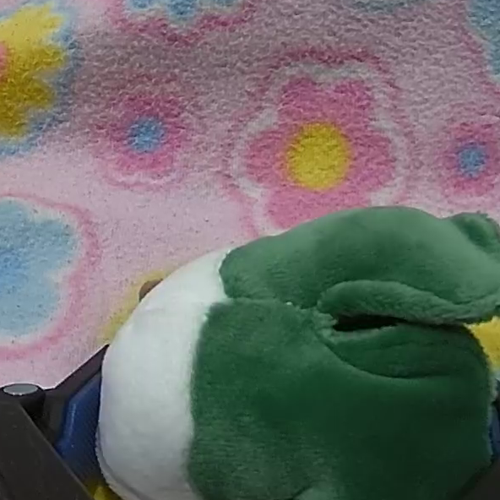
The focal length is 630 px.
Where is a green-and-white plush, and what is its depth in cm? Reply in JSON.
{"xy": [307, 382], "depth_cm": 9.4}
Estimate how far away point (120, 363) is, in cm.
10.0
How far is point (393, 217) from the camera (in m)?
0.109
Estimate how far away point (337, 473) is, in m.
0.091
